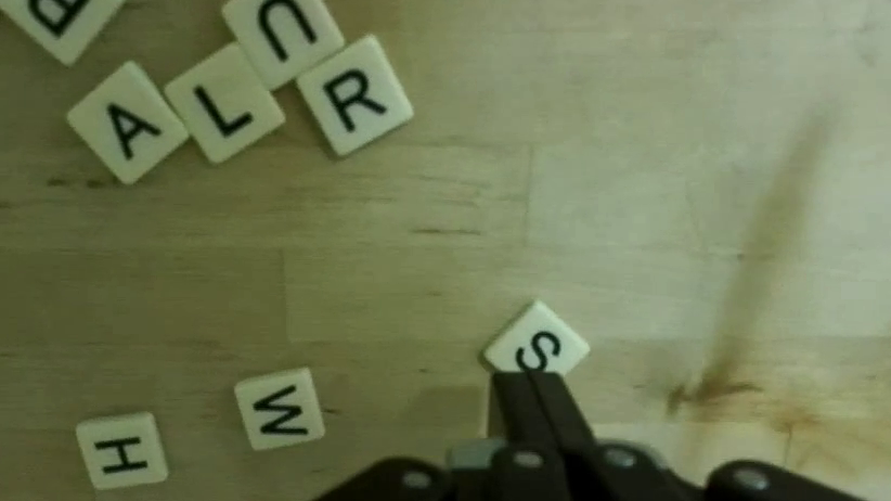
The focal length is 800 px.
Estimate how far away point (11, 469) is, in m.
0.202
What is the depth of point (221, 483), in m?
0.206
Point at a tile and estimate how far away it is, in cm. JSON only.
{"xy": [226, 105], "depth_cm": 16.5}
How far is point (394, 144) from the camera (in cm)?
17.4
